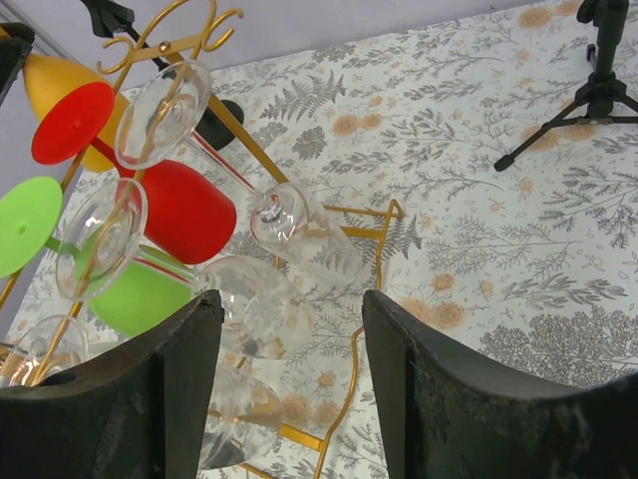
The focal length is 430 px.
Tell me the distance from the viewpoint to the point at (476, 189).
0.530 metres
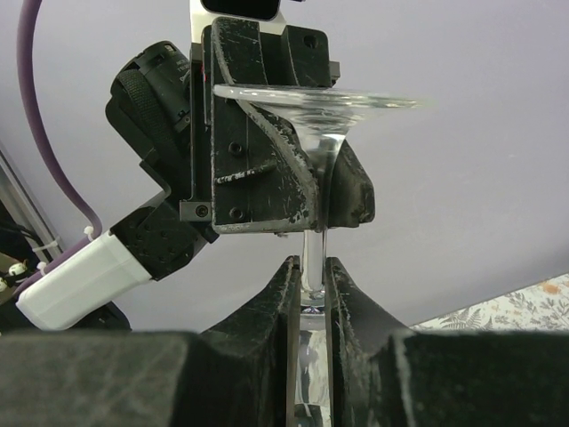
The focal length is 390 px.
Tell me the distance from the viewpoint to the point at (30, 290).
0.385 metres
